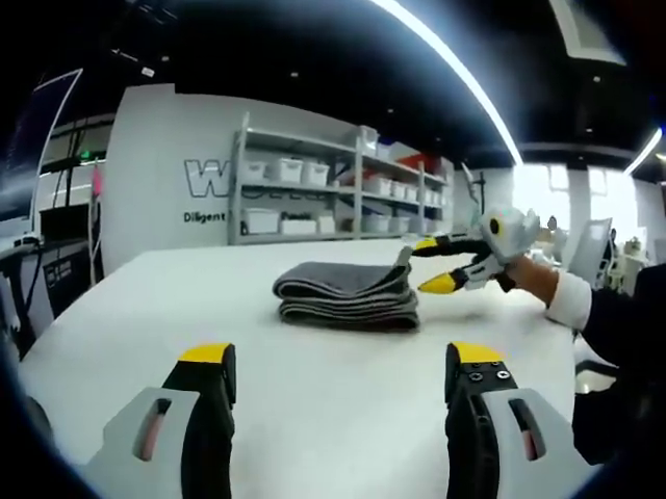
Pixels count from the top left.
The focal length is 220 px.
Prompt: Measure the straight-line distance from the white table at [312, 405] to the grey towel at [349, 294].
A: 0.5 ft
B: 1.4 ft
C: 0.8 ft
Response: A

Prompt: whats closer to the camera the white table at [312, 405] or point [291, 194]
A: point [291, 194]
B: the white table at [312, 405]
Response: B

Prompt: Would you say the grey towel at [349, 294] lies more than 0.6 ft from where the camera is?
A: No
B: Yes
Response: B

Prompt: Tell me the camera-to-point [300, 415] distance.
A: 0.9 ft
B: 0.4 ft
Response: B

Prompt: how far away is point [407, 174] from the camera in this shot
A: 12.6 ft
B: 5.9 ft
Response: A

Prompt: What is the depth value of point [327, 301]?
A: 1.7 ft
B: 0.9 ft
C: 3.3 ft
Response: B

